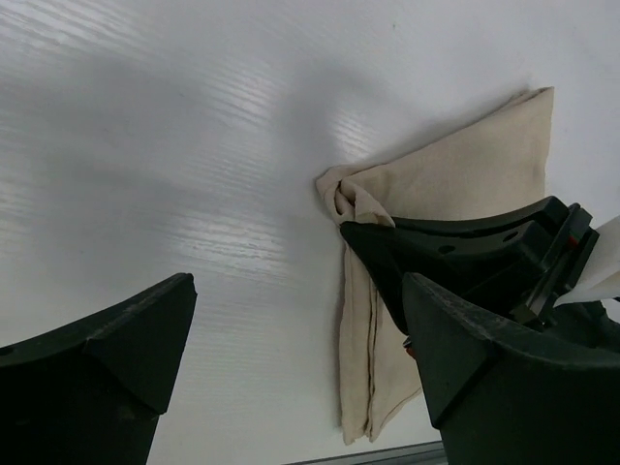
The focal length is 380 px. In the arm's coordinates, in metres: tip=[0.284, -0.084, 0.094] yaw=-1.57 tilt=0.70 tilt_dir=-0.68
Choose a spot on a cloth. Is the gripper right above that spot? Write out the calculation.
Cloth: at (482, 170)
Where the gripper would land: (233, 220)
Offset right in the image ≈ 0.204 m
Offset up in the image ≈ 0.011 m
Image right, in the arm's axes = (cos(yaw), sin(yaw)) = (cos(-1.57), sin(-1.57)) = (0.001, -1.000)
Image up, in the arm's axes = (-sin(yaw), cos(yaw)) = (1.000, 0.001)
Move = offset right · image right + offset up · image up = 0.204 · (0.001, -1.000) + 0.011 · (1.000, 0.001) = (0.011, -0.204) m
New position = tip + move = (0.284, -0.084) + (0.011, -0.204) = (0.295, -0.288) m
Distance to move = √(0.011² + (-0.204)²) = 0.204 m
Lined up (within 0.02 m)? 0.204 ≥ 0.02, so no
